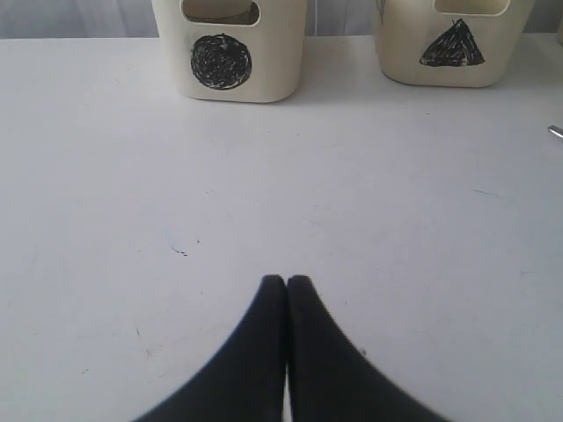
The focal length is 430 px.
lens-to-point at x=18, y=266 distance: 12.4 inches
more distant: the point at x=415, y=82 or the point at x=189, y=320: the point at x=415, y=82
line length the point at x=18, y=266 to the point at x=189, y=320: 5.4 inches
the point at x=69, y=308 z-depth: 11.4 inches
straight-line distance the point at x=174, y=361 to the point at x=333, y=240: 5.7 inches
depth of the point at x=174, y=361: 10.3 inches
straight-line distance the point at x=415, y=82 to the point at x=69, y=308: 17.5 inches
